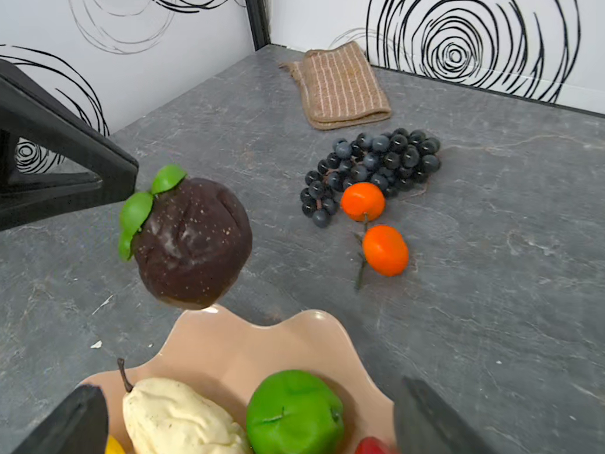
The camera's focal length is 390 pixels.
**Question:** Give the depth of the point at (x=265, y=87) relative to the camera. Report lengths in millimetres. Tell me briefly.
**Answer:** Its depth is about 681 millimeters.

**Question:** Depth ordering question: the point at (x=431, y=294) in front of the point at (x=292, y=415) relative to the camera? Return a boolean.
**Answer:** false

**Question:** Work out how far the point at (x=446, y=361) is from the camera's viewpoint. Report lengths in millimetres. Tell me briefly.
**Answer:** It's about 330 millimeters away.

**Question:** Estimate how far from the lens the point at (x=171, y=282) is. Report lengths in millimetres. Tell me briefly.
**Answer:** Maybe 172 millimeters.

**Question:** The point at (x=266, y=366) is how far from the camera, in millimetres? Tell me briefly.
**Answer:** Around 298 millimeters.

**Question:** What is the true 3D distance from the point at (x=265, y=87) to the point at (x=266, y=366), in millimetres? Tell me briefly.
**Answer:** Approximately 508 millimeters.

